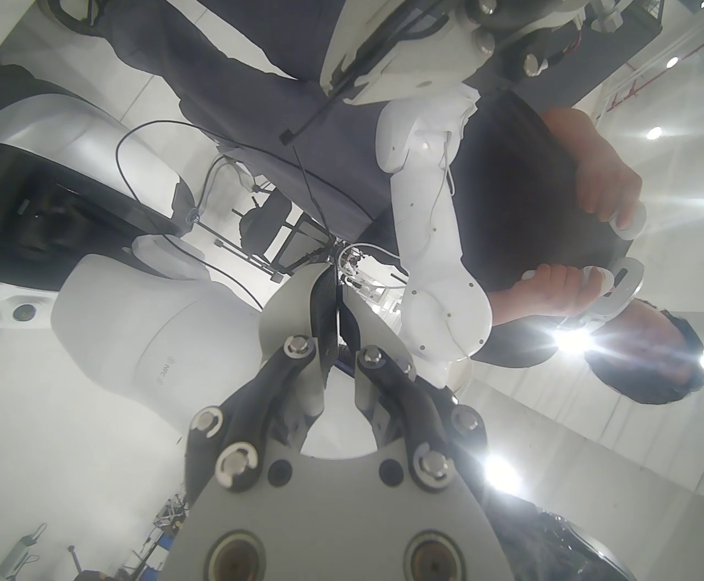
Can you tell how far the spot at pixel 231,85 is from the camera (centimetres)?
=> 54.7
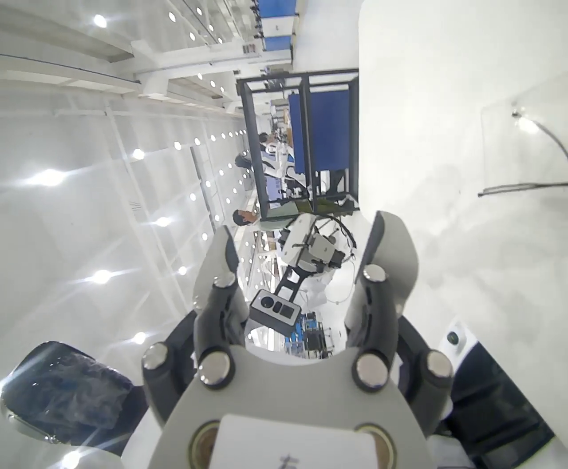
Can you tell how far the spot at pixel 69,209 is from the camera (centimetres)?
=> 269.9
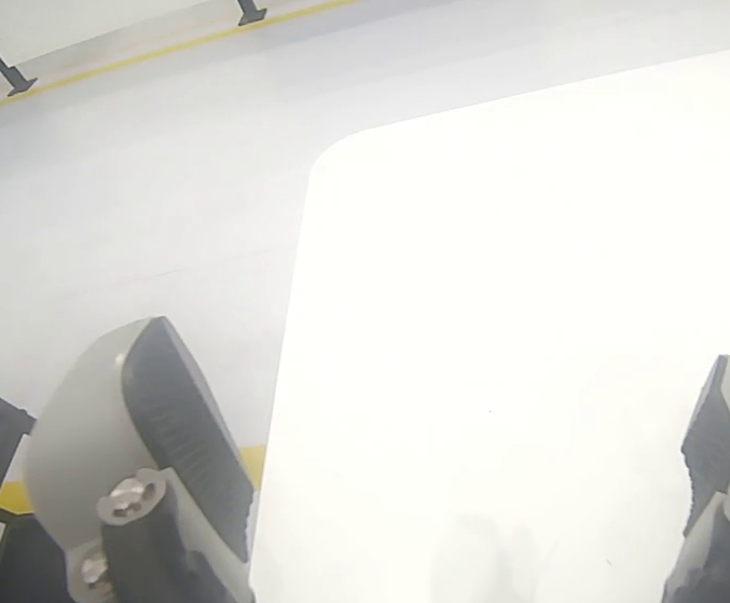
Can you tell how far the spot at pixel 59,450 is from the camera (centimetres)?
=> 9.4
